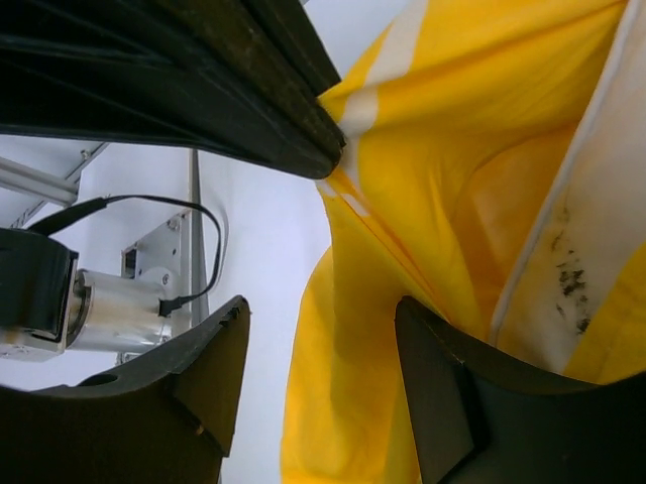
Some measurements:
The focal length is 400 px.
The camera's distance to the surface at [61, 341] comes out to 279 millimetres.
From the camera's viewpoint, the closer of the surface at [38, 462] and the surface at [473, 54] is the surface at [38, 462].
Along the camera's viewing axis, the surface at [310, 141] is 72 millimetres out.
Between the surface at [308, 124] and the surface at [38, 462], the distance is 59 millimetres.
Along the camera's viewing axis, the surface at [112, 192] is 522 millimetres out.
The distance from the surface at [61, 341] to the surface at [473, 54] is 313 millimetres.
